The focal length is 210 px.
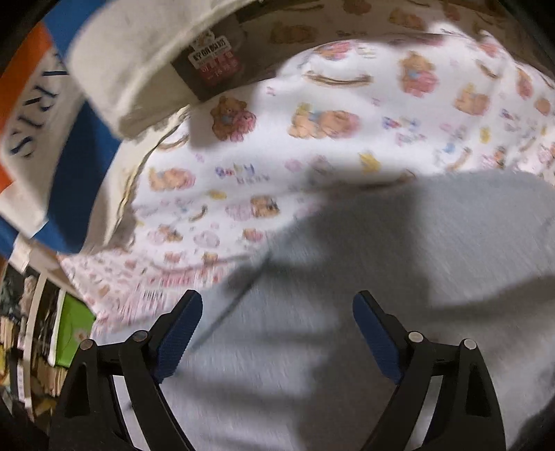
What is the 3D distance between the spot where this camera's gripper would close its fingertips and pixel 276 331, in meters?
0.065

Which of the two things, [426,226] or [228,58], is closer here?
[228,58]

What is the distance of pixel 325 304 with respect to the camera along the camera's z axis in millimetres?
169

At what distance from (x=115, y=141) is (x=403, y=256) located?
0.930 ft

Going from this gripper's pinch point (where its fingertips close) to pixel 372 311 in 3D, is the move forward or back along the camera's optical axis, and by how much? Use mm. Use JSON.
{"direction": "back", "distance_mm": 40}

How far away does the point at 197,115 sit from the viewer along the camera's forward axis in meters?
0.123

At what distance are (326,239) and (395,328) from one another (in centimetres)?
12.7

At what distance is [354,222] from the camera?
0.614ft

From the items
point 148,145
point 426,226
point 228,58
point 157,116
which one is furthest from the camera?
point 426,226

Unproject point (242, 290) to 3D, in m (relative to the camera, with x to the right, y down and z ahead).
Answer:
(-0.036, 0.058, 0.210)

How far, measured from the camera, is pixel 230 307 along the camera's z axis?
20.4 cm

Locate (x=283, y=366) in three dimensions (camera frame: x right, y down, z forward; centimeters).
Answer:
(0.5, 10.9, 15.1)

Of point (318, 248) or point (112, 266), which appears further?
point (112, 266)

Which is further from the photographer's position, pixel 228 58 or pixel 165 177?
pixel 165 177

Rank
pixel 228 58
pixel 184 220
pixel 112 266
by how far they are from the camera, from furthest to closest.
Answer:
pixel 112 266
pixel 184 220
pixel 228 58

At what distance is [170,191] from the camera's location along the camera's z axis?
0.172 metres

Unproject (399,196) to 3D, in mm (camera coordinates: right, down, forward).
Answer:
(113, -34, 172)

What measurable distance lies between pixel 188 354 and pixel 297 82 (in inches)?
10.23

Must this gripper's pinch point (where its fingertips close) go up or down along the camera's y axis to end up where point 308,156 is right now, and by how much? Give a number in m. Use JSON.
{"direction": "up", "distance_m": 0.091}

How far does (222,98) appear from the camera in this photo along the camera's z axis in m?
0.118

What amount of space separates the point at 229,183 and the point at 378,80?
0.136m

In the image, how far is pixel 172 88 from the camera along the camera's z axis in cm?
10.0

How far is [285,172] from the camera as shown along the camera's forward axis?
0.506 feet

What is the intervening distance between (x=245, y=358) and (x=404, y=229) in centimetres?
18.3

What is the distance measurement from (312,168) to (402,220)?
9.6cm

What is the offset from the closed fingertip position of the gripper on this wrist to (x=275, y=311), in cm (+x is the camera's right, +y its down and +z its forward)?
(-0.3, 3.3, 5.4)

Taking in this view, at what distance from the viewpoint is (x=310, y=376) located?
138mm
